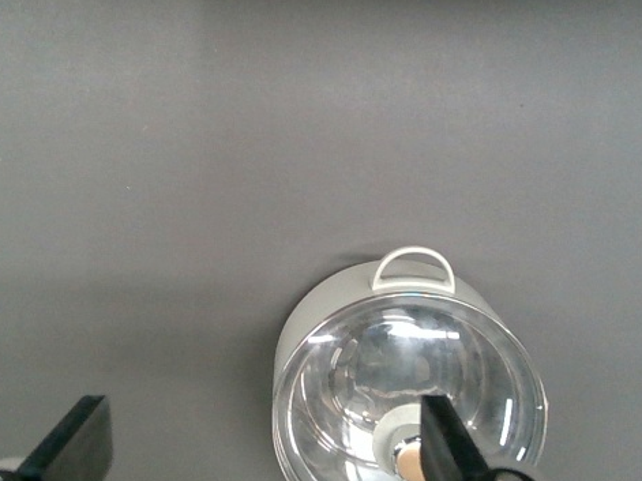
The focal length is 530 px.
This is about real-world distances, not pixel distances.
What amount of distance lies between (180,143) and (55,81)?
146 millimetres

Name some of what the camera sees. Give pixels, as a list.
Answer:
- stockpot (409, 405)

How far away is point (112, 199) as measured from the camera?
0.555m

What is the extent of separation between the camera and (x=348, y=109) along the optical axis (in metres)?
0.549

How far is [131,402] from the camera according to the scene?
0.597 m

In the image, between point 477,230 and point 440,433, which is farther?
point 477,230

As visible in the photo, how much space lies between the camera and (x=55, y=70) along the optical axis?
529 mm

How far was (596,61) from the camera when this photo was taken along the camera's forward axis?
54.9 cm

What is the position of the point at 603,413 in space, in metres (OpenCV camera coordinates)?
(0.320, 0.197, 0.619)

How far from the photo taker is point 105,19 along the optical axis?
20.58 inches

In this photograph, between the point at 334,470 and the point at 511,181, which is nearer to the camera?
the point at 334,470

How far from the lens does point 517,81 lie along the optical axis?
1.805 feet

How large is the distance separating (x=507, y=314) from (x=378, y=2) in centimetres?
36.0

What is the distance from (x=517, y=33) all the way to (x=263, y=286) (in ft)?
1.222

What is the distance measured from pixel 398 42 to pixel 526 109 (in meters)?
0.150

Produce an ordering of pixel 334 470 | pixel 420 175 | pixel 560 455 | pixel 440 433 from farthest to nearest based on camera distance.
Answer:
pixel 560 455
pixel 420 175
pixel 334 470
pixel 440 433

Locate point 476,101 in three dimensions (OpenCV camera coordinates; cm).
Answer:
(16.0, -14.4, 55.2)

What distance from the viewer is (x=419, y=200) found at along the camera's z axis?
1.864ft
